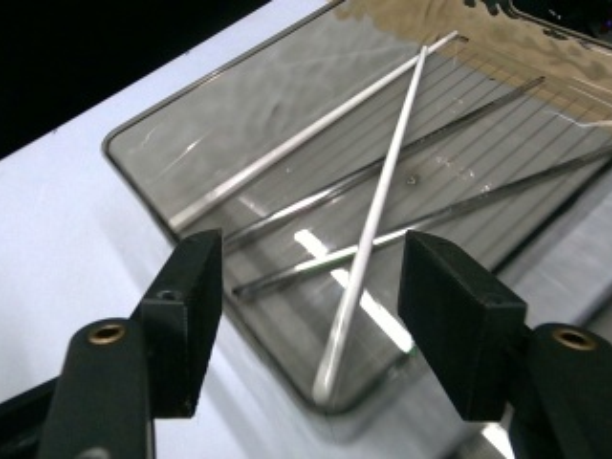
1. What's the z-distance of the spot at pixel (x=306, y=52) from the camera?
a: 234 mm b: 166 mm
a
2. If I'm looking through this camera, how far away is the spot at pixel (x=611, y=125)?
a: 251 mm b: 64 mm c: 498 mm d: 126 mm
a
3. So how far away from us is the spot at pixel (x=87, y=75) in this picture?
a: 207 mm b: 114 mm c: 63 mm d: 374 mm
d
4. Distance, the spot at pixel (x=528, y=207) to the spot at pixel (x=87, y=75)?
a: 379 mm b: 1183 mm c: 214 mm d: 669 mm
a
